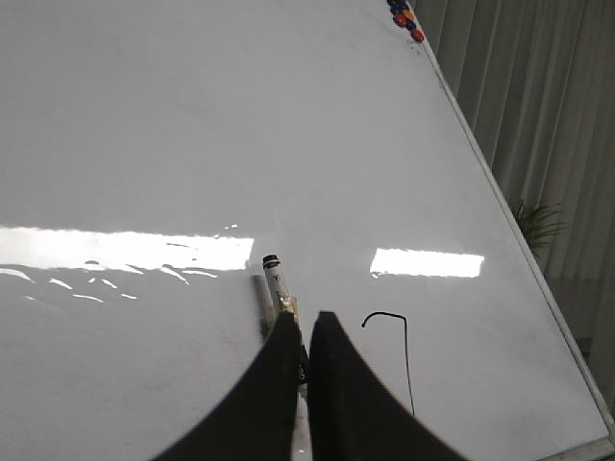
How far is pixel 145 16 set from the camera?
484 millimetres

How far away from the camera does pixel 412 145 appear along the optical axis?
672mm

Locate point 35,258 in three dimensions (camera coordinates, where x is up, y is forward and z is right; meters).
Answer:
(-0.032, 0.319, -0.182)

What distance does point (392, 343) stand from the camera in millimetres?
464

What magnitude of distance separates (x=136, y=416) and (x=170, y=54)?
0.337 meters

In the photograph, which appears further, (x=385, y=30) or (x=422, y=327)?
(x=385, y=30)

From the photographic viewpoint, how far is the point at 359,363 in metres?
0.089

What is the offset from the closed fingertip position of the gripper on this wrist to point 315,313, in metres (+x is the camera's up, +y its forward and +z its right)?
(-0.059, 0.311, 0.007)

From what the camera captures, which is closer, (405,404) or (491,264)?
(405,404)

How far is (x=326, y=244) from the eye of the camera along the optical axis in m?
0.480

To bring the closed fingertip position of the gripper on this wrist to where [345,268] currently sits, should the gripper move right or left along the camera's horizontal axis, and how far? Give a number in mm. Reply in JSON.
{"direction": "right", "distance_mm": 38}

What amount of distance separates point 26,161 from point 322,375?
33.3 cm

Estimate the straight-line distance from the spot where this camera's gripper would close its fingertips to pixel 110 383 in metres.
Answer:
0.243

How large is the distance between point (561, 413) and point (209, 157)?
1.643ft

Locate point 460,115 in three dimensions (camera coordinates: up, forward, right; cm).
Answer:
(16.5, 82.3, 26.4)

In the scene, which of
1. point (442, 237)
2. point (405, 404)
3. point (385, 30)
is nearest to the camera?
point (405, 404)

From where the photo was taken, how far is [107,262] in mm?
346

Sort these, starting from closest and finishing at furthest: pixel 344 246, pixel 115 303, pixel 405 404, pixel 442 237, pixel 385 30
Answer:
pixel 115 303 < pixel 405 404 < pixel 344 246 < pixel 442 237 < pixel 385 30

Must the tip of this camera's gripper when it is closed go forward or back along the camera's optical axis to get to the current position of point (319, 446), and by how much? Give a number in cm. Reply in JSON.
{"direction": "back", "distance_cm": 2.6}

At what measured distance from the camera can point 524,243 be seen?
72.4 centimetres

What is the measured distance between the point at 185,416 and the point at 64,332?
0.097 metres

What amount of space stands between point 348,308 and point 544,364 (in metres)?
0.308

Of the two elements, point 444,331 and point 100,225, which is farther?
point 444,331

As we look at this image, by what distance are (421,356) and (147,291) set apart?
0.277 meters

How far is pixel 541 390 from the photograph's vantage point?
0.563 m

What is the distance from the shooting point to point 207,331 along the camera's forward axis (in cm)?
36.4

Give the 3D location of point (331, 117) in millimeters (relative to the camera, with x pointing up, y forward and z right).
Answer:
(116, 588, 29)
